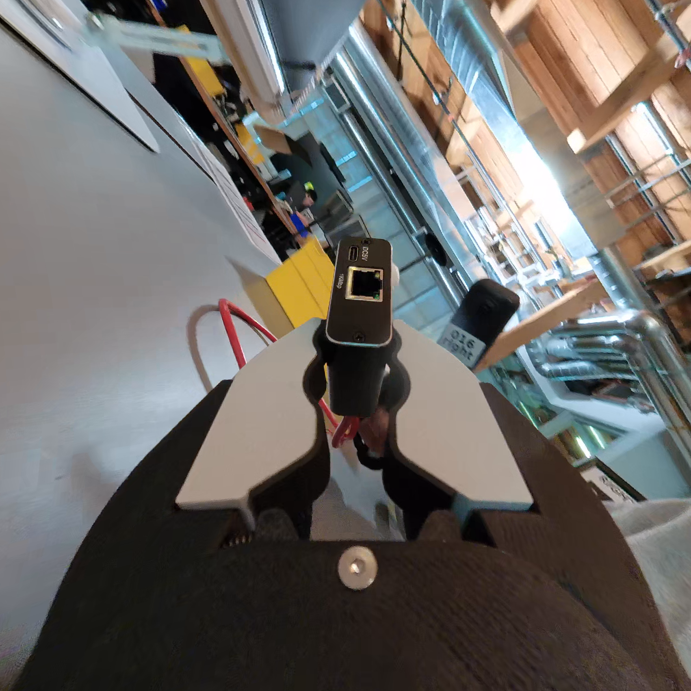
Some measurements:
estimated depth of the spot at (210, 484): 0.2 ft
closest between the spot at (68, 155) and the spot at (651, 42): the spot at (68, 155)
the spot at (505, 456) z-depth: 0.2 ft
the spot at (640, 149) camera distance: 8.3 ft
